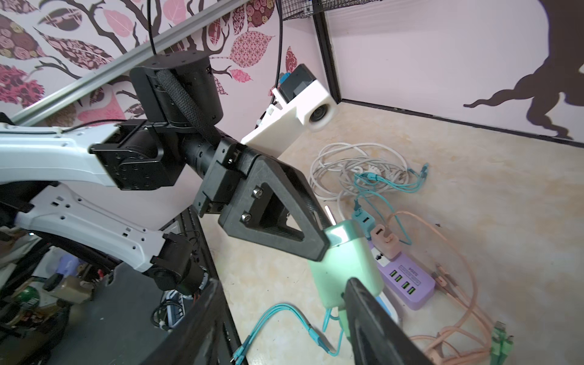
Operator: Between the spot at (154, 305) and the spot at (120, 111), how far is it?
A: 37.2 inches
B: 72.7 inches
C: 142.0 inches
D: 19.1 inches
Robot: D
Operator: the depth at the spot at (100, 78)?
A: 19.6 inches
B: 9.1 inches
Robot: A
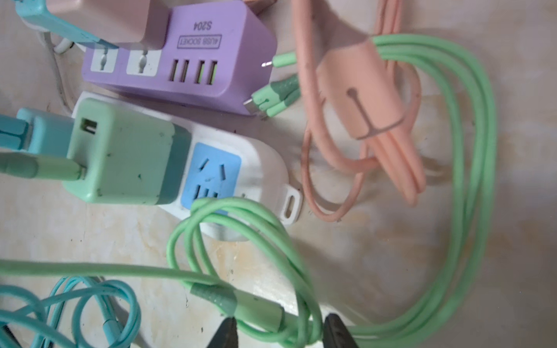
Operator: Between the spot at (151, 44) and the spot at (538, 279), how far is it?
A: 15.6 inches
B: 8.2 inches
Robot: B
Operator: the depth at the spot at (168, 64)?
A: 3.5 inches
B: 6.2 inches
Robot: B
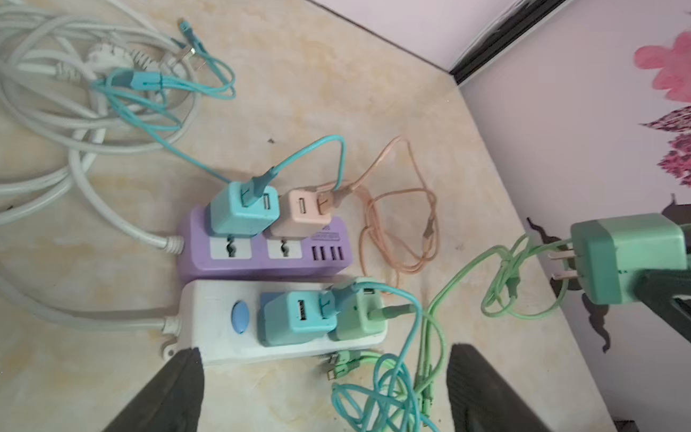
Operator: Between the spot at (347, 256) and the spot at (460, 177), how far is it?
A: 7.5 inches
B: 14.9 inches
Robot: B
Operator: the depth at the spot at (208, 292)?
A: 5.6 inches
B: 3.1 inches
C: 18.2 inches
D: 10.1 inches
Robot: D
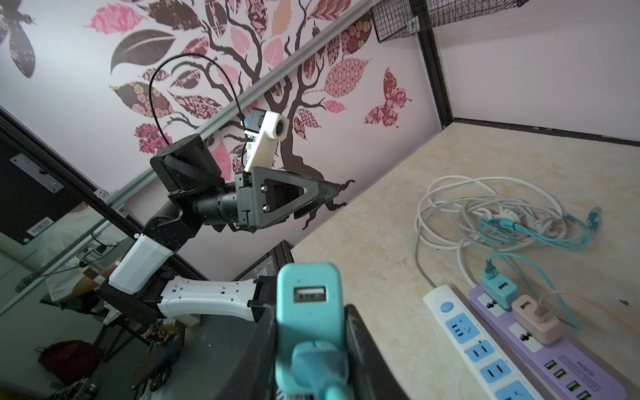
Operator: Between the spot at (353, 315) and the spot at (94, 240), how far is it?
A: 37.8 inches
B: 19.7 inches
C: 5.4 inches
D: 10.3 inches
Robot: A
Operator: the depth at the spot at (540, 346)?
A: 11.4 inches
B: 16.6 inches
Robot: A
